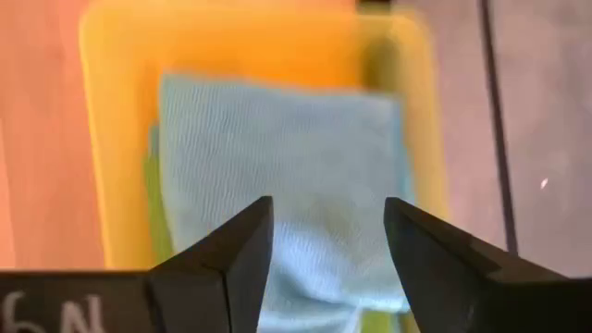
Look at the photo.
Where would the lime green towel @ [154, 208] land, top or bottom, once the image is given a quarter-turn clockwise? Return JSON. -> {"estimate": "top"}
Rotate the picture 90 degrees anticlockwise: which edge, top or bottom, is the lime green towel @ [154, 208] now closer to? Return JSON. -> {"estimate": "bottom"}
